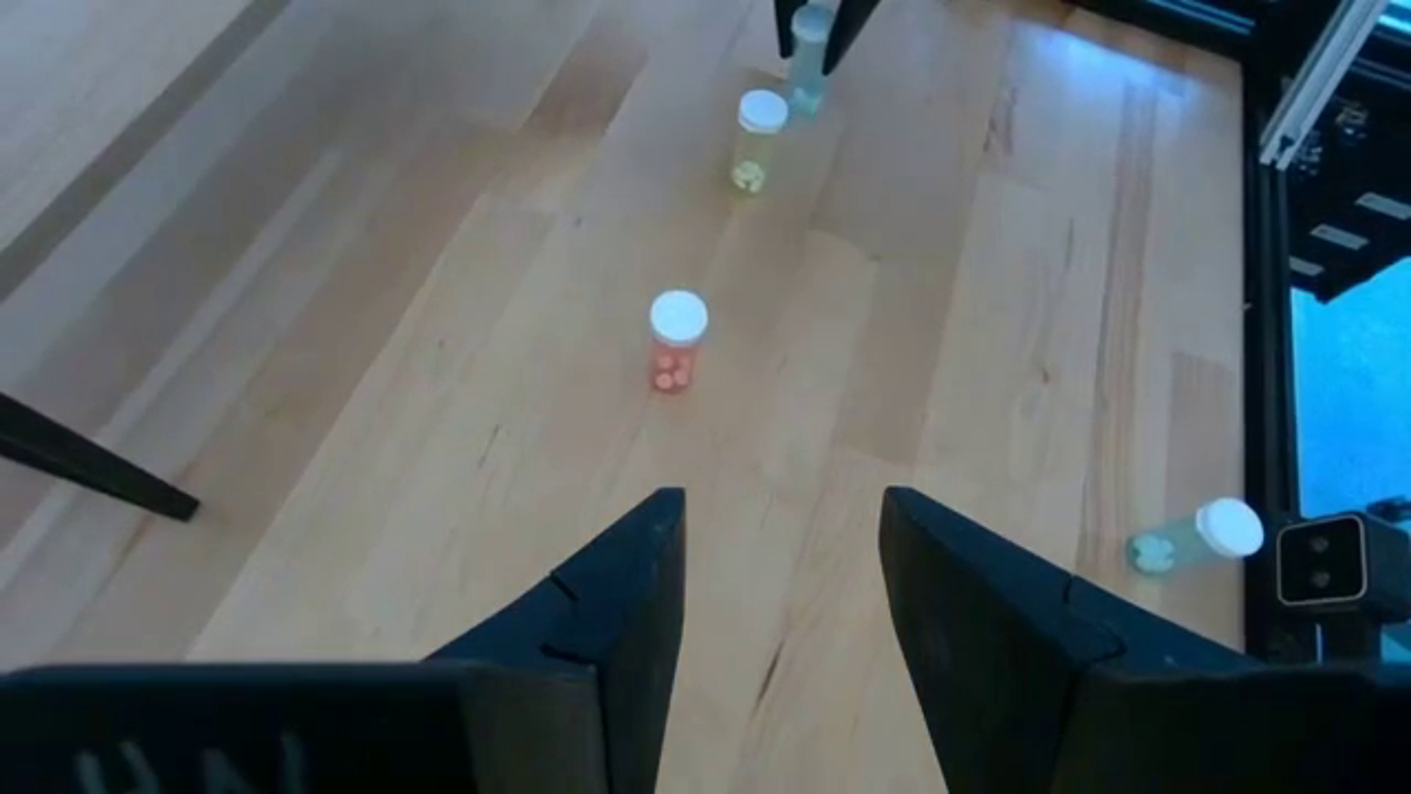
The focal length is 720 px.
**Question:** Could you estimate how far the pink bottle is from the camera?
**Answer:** That's 0.33 m.

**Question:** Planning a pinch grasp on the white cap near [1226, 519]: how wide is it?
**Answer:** It measures about 0.03 m.

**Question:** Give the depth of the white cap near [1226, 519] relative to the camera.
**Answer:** 0.33 m from the camera.

